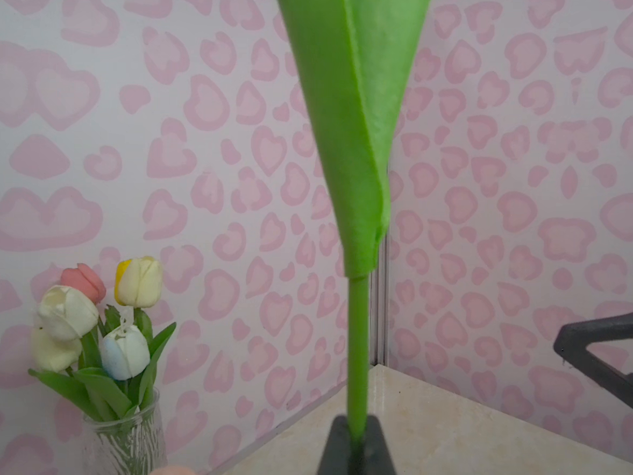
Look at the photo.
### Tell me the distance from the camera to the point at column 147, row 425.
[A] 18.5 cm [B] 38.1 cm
[B] 38.1 cm

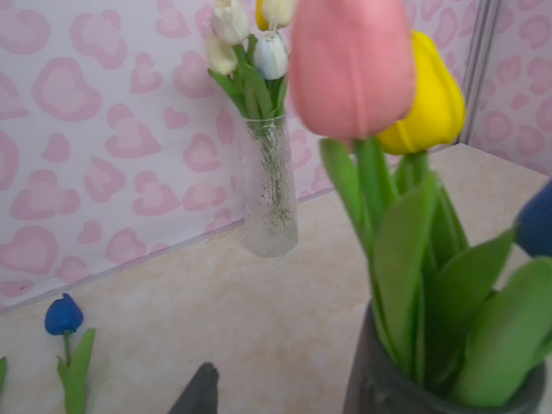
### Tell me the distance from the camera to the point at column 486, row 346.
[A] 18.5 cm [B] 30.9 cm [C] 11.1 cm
[C] 11.1 cm

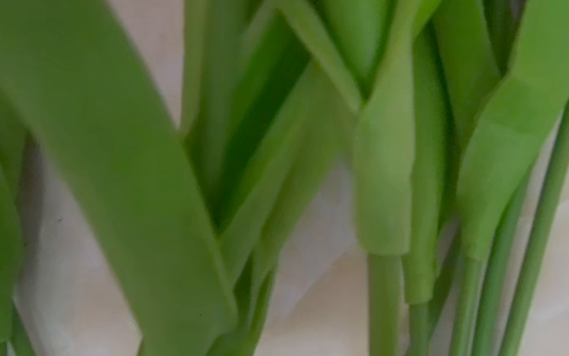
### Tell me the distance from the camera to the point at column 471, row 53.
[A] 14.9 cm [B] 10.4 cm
[B] 10.4 cm

